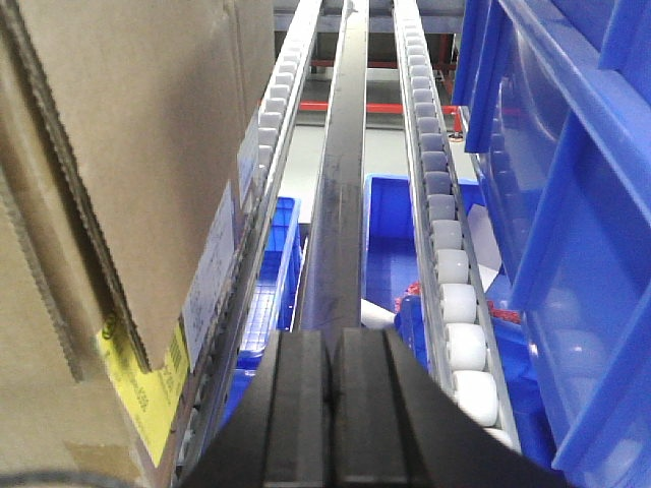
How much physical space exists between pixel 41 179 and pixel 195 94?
0.368ft

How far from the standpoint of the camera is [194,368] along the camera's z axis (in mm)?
268

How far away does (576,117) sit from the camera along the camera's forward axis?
9.19 inches

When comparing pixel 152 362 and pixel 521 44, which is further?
pixel 521 44

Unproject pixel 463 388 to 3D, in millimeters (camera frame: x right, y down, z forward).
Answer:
(81, 98, 306)

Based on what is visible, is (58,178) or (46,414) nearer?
(58,178)

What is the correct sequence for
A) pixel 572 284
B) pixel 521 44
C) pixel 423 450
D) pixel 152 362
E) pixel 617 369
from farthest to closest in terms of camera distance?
pixel 521 44 > pixel 572 284 > pixel 617 369 > pixel 152 362 > pixel 423 450

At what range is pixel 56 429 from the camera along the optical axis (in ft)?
0.586

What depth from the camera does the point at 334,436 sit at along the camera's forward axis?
0.264 ft

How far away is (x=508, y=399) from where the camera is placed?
304 millimetres

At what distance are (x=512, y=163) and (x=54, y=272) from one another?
1.061 ft

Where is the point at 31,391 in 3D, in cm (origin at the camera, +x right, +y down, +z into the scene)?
(-8.9, 5.0, 15.4)

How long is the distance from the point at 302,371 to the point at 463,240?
1.119 ft

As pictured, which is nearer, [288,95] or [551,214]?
[551,214]

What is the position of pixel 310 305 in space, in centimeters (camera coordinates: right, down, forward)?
(-1.0, 4.9, 30.4)

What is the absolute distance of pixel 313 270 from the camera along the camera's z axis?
331 millimetres

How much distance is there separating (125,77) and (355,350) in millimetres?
89

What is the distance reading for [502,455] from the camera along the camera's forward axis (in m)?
0.067

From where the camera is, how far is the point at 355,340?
10.1cm

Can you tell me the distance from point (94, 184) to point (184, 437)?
0.636 ft

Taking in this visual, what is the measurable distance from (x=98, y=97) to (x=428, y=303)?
11.84 inches

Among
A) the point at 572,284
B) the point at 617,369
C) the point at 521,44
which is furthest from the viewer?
the point at 521,44

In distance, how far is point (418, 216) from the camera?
0.445m
